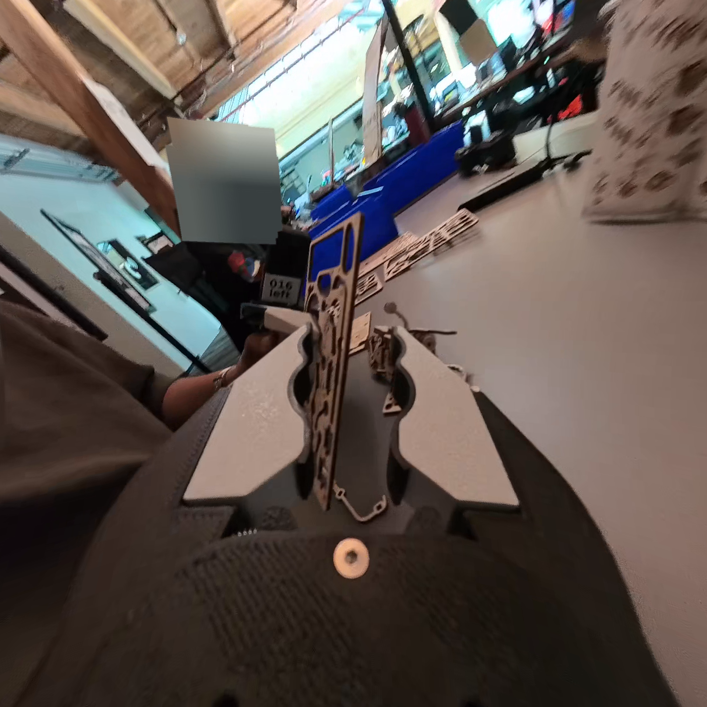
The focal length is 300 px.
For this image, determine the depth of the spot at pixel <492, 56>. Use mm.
2102 millimeters
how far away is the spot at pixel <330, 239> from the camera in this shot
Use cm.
66.5 centimeters
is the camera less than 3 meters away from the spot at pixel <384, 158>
yes
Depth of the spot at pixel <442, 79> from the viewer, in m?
4.420 meters
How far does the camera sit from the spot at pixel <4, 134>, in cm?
347.6 centimeters
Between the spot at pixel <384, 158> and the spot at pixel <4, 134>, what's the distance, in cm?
520.3 centimeters
